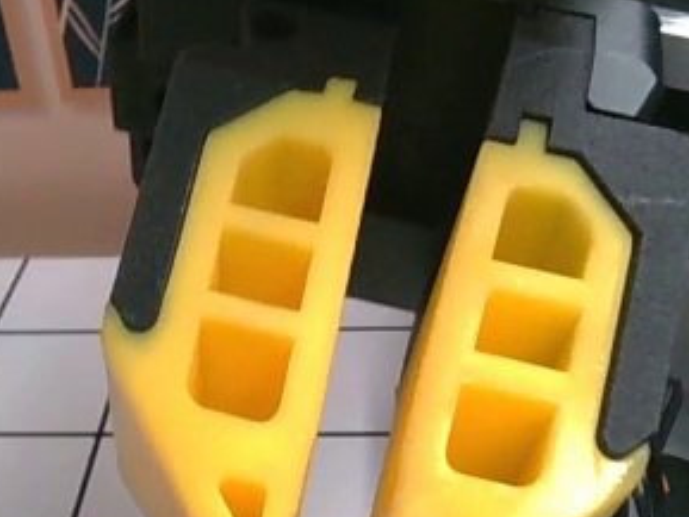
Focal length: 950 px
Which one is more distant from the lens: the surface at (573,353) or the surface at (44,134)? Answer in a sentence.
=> Looking at the surface at (573,353) and the surface at (44,134), the one further back is the surface at (44,134).
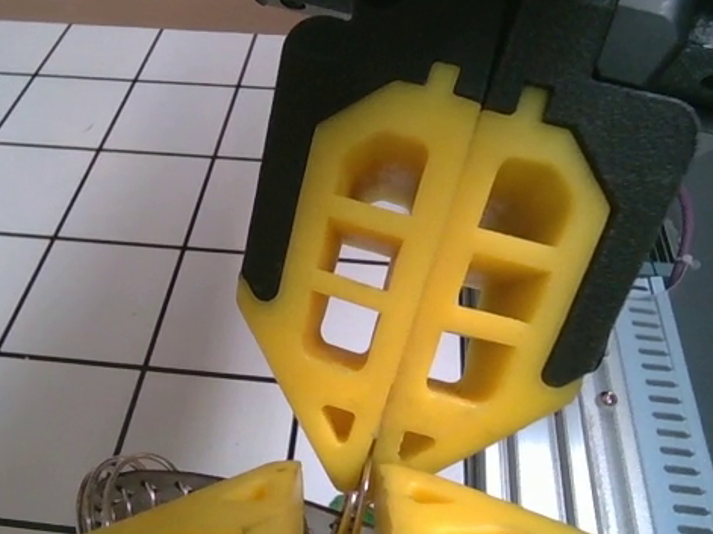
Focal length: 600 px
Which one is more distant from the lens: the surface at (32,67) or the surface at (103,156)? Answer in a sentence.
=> Looking at the surface at (32,67) and the surface at (103,156), the one further back is the surface at (32,67).
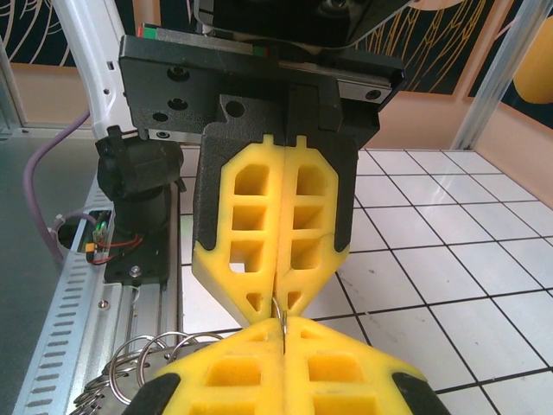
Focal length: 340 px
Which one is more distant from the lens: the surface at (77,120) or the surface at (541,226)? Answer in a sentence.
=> Looking at the surface at (77,120) and the surface at (541,226), the one further back is the surface at (541,226).
